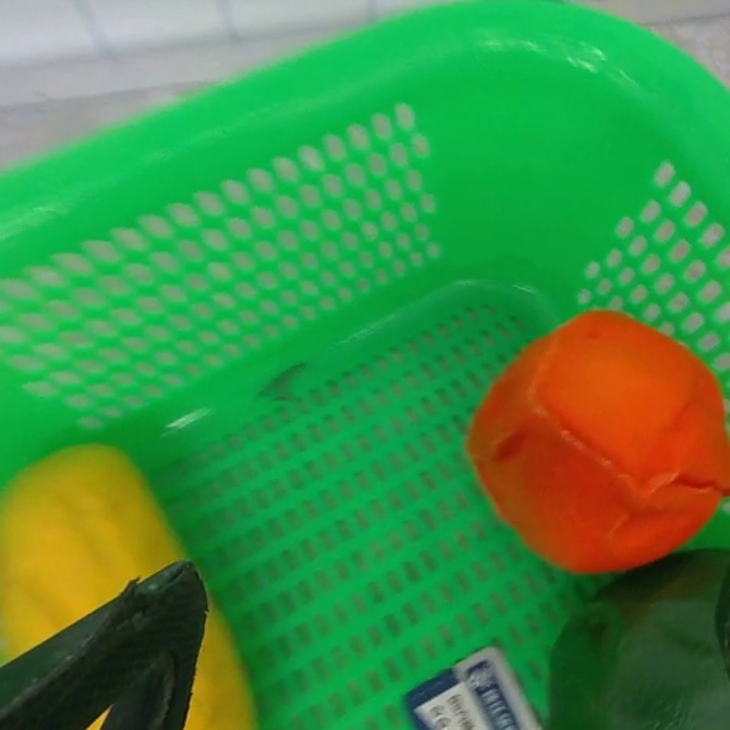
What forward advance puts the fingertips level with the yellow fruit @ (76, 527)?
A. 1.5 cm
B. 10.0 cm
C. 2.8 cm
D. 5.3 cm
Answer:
D. 5.3 cm
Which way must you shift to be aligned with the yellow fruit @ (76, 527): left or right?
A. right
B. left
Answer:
B. left
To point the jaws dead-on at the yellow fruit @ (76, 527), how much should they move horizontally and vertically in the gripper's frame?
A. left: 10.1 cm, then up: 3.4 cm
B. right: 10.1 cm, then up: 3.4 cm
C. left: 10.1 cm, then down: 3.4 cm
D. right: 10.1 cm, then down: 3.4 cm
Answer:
C. left: 10.1 cm, then down: 3.4 cm
